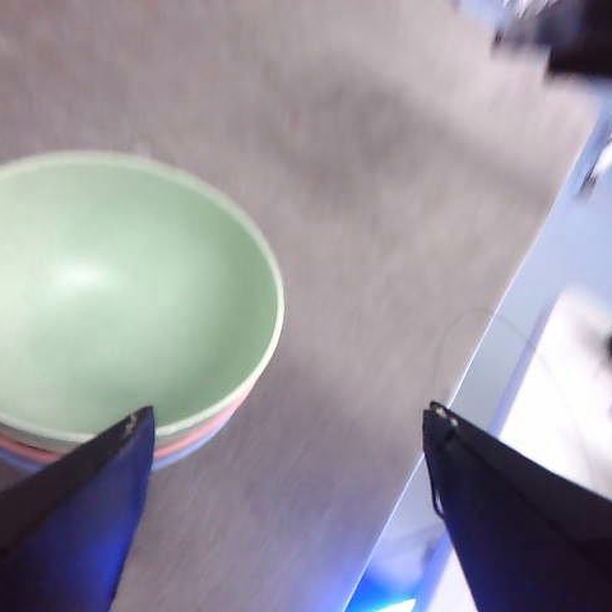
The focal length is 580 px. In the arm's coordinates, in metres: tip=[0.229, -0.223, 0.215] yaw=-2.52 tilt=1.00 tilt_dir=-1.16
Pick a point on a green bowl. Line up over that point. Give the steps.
Green bowl: at (86, 287)
Where the gripper would land: (163, 584)
Gap right in the picture ≈ -0.066 m
Gap up in the picture ≈ 0.146 m
Picture right, in the arm's axes = (cos(yaw), sin(yaw)) = (cos(-2.52), sin(-2.52)) = (-0.813, -0.582)
Picture up, in the arm's axes = (-sin(yaw), cos(yaw)) = (0.582, -0.813)
Move = gap right × picture right + gap up × picture up = -0.066 × (-0.813, -0.582) + 0.146 × (0.582, -0.813) = (0.139, -0.080) m
New position = tip + move = (0.229, -0.223) + (0.139, -0.080) = (0.368, -0.303) m
Length of the move = √(0.139² + (-0.080)²) = 0.160 m
Lined up already (within 0.02 m)? 0.160 ≥ 0.02, so no
